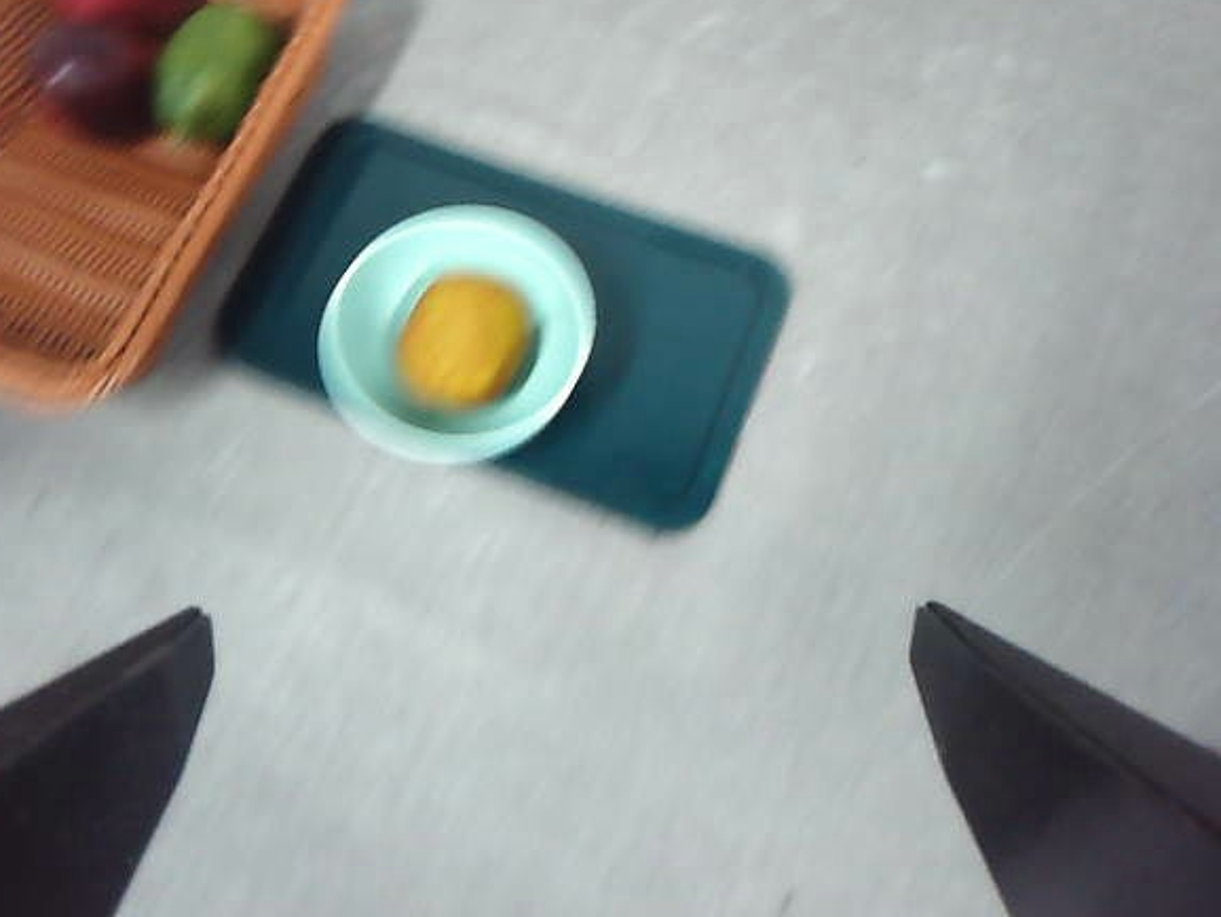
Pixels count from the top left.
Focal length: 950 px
Seen from the wrist camera, is moving the dark flat rectangular plate seen at (683,356) toward the green fruit seen at (212,70) a move to the right or to the left?
1) left 2) right
Answer: 1)
For a robot that picked up the orange-brown fruit, which way would it carry it to reach the dark purple fruit seen at (91,75), left or right in the frame?
1) left 2) right
Answer: 1)
Direction in the image for moving the orange-brown fruit to the green fruit seen at (212,70)? Select up or down.
1) down 2) up
Answer: 2)
Is the orange-brown fruit less than 4.5 in wide?
1) Yes 2) No
Answer: 1)
Which vertical direction in the frame gets the green fruit seen at (212,70) over to the dark flat rectangular plate seen at (683,356)?
1) down 2) up
Answer: 1)
